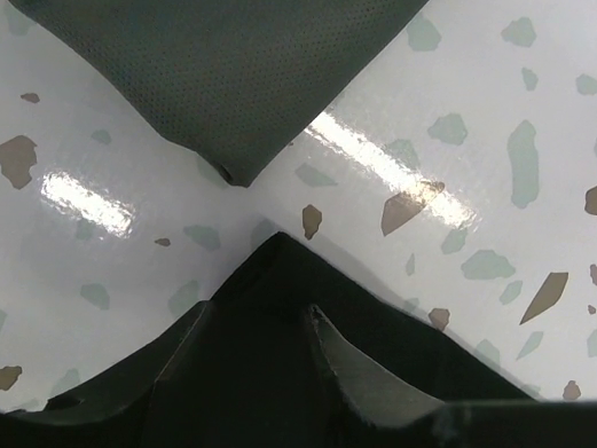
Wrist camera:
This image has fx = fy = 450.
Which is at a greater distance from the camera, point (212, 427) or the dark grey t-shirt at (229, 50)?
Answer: point (212, 427)
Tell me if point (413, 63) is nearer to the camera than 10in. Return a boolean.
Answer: True
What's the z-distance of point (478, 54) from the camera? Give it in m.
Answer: About 0.152m.
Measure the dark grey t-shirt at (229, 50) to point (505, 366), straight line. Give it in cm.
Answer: The distance is about 16.7cm.
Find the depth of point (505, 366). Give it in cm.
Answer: Maybe 19.0cm.
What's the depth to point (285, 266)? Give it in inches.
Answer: 6.2in or so.
